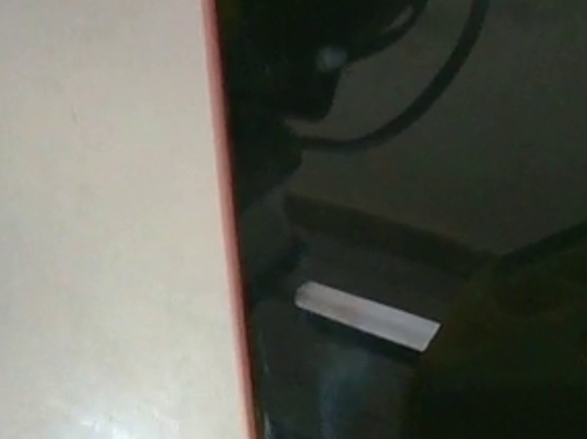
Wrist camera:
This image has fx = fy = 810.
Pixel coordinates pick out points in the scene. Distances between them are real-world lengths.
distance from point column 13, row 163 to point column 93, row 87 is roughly 3 cm
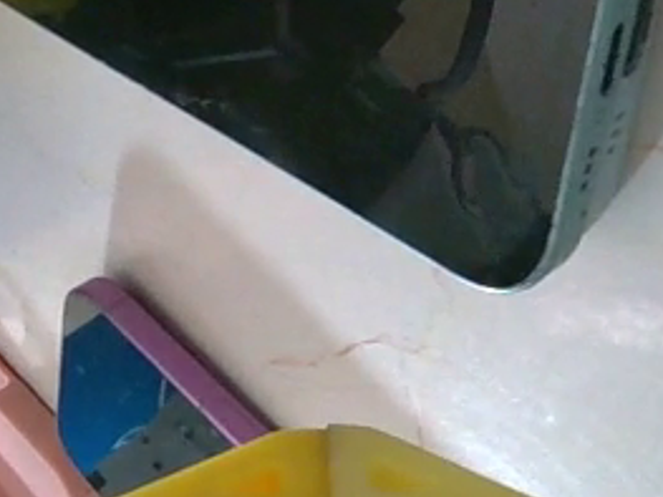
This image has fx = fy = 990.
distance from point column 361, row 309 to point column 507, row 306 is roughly 3 cm
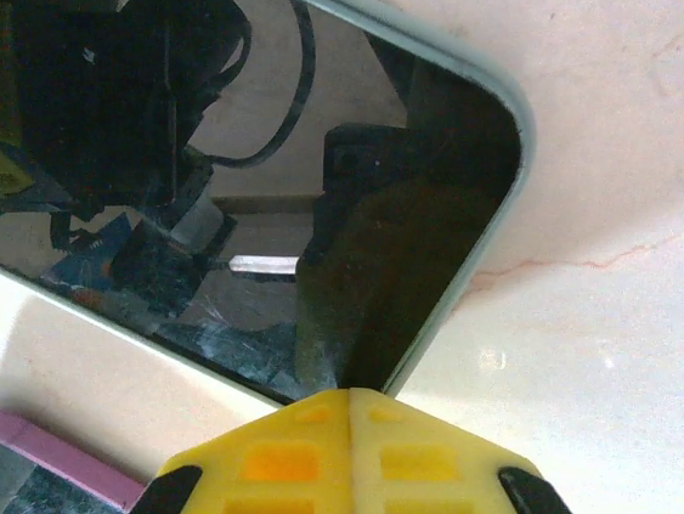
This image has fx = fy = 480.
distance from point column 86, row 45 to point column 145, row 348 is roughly 6 cm
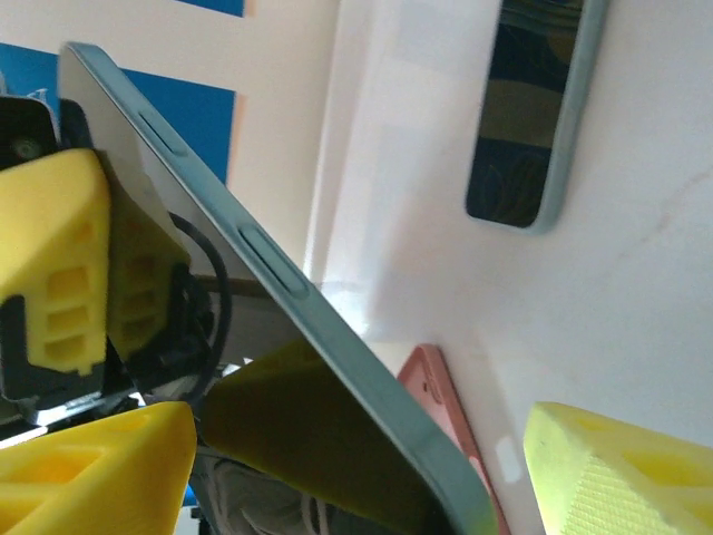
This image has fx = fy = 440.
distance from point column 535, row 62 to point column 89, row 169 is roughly 22 cm
